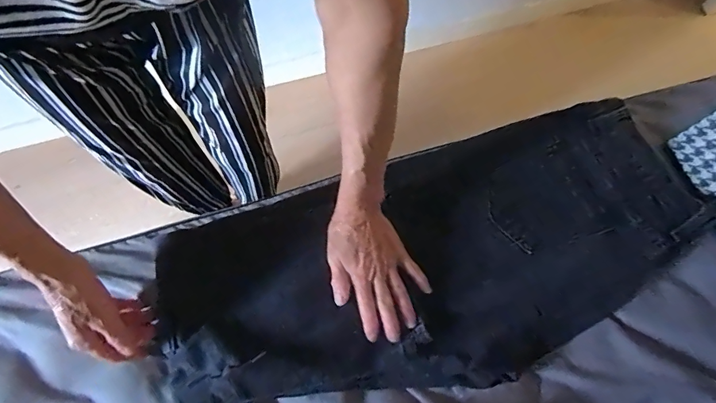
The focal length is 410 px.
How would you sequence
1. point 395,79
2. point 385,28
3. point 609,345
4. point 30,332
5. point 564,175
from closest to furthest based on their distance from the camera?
point 385,28 < point 395,79 < point 30,332 < point 609,345 < point 564,175

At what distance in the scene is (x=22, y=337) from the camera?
460mm

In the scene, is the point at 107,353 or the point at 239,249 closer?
the point at 107,353

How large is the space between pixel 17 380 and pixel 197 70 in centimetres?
42.8

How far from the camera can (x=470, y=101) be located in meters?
2.063

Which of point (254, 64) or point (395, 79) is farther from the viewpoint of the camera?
point (254, 64)

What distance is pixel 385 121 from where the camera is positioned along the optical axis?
0.410 metres

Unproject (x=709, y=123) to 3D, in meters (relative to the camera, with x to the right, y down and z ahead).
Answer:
(0.460, -0.101, 0.565)

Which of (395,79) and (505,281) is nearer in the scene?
(395,79)

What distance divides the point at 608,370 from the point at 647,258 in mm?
150

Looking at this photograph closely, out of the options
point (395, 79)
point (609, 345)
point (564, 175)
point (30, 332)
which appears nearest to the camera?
point (395, 79)

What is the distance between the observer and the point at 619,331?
0.520m

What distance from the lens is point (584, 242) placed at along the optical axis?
0.544 meters

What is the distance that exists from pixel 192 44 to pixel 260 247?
0.268 meters

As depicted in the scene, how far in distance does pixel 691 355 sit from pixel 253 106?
675mm

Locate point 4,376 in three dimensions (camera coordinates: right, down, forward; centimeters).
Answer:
(-40.4, 20.0, 44.5)

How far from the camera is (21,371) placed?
451mm

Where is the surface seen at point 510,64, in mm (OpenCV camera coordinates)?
(698, -629, 1945)

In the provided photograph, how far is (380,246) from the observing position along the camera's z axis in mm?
477

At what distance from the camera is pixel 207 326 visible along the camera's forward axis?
18.07 inches

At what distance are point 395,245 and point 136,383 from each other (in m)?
0.335

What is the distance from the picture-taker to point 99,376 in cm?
45.1

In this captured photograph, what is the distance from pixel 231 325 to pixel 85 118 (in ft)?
1.111
